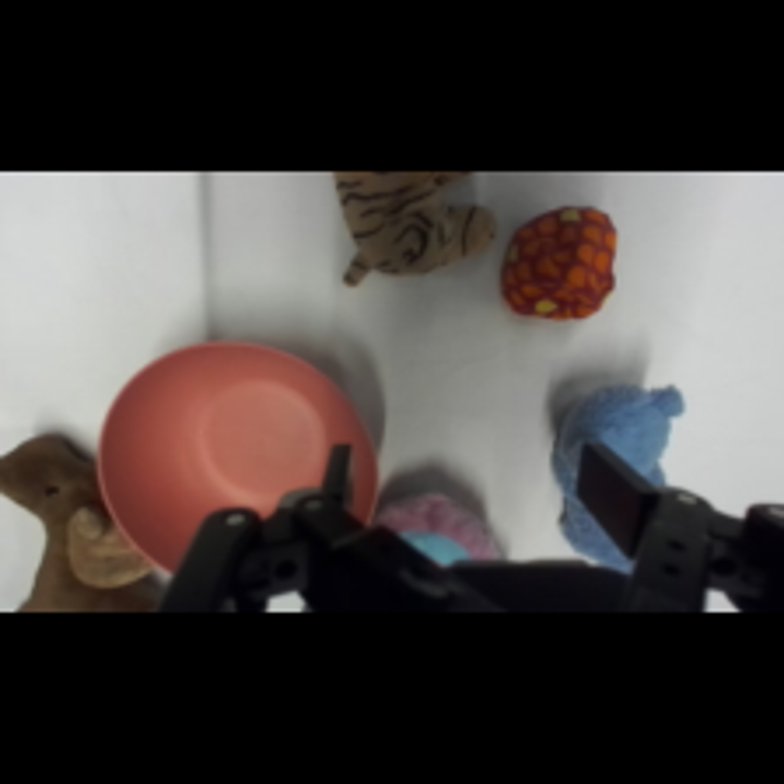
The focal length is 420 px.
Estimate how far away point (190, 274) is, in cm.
29.0
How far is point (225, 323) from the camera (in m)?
0.299
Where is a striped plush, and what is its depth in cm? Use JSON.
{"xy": [407, 225], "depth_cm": 21.8}
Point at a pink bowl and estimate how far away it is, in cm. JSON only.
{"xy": [229, 446], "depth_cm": 31.8}
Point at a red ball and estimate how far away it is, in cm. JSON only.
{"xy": [561, 264], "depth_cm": 24.2}
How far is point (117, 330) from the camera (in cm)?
30.0
